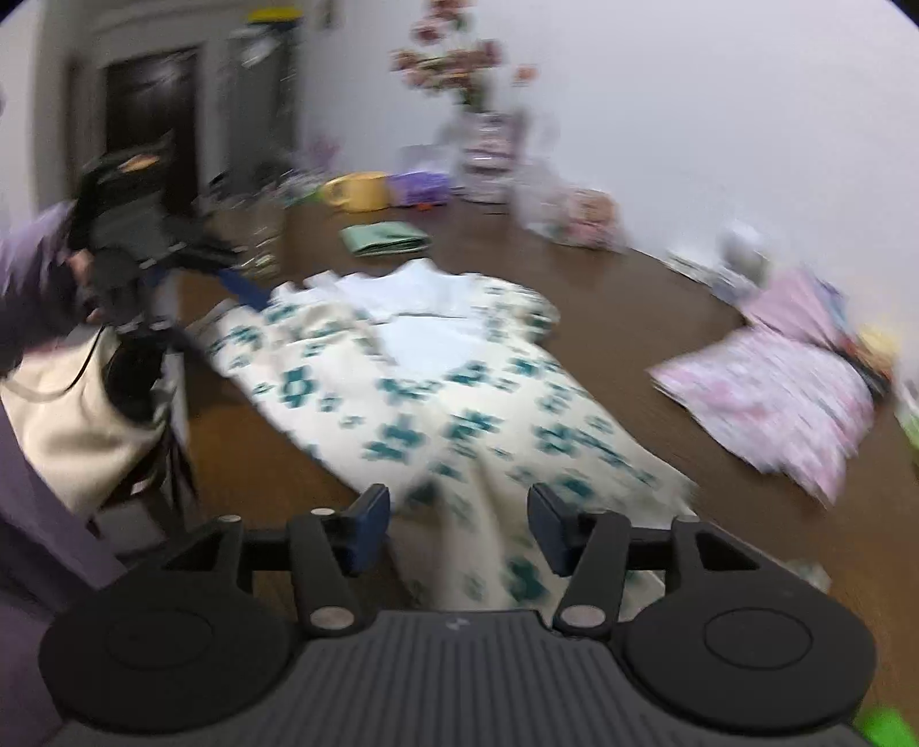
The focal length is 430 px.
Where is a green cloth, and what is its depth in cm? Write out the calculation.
Pixel: (390, 237)
Opposite edges: (344, 242), (427, 233)
Size in the image = sqrt((427 - 344)^2 + (242 - 233)^2) = 83 px
Real size: about 12.8 cm
Distance = focal length * real size / size in the image = 430 * 12.8 / 83 = 66.3 cm
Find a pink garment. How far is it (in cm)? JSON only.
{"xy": [783, 403], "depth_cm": 29.1}
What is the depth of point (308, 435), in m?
0.262
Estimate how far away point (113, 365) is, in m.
0.546
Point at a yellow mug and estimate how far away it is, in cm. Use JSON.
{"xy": [359, 193], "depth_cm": 84.3}
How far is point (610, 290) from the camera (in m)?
0.555
